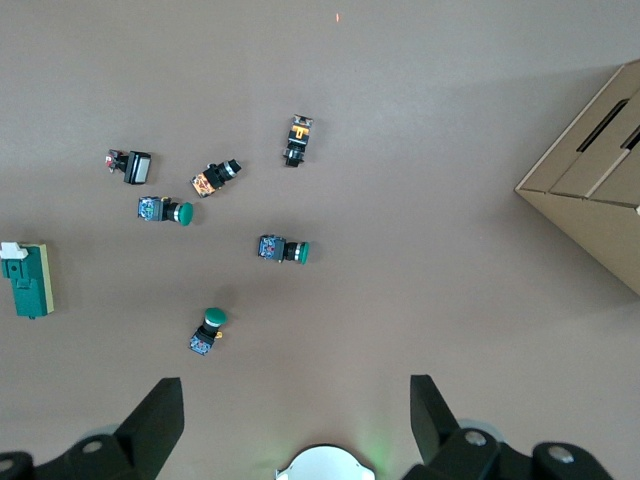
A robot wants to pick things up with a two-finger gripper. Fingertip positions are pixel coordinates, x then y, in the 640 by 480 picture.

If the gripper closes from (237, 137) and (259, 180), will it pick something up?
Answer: No

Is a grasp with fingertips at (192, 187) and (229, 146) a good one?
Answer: No

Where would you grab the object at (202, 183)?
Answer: [[207, 161], [230, 189]]

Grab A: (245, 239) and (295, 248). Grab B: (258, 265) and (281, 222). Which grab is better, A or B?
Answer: B

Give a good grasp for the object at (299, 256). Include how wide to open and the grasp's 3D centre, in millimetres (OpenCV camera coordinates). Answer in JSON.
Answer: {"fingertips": [[280, 264], [287, 232]], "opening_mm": 56, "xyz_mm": [-63, 11, 641]}

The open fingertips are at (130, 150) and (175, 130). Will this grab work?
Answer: No

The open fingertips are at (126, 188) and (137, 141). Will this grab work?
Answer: Yes

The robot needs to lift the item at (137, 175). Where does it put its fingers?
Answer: [[112, 175], [154, 152]]

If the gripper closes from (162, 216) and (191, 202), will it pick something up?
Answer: No

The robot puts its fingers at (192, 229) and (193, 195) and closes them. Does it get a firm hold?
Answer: Yes

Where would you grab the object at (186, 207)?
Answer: [[168, 225], [170, 192]]

